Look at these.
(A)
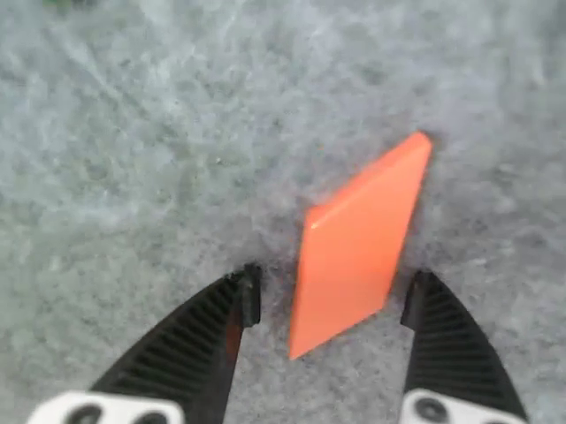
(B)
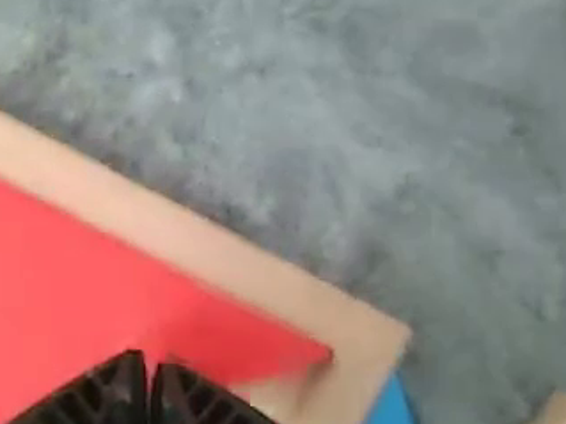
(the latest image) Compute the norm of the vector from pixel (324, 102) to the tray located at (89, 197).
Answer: 1.8 inches
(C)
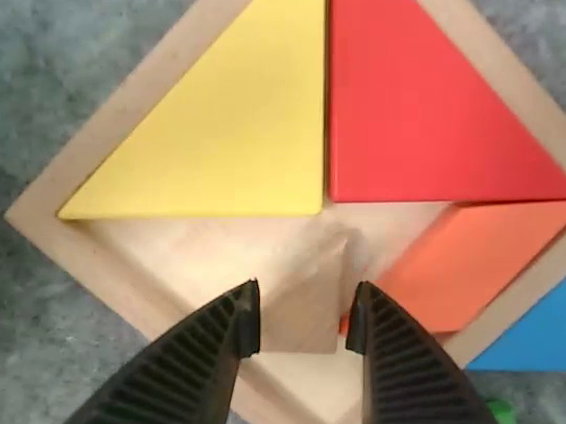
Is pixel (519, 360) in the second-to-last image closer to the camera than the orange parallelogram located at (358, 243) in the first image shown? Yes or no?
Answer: no
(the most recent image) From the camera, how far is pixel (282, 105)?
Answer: 4.7 inches
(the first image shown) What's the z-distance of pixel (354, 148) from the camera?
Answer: 4.1 inches
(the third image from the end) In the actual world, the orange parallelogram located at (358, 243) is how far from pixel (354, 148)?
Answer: 1.1 inches
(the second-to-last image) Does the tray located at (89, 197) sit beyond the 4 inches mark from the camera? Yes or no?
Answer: yes
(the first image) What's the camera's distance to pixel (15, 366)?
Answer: 5.6 inches
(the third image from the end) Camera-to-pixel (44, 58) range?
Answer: 3.8 inches
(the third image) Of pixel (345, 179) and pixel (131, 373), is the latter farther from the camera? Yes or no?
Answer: no
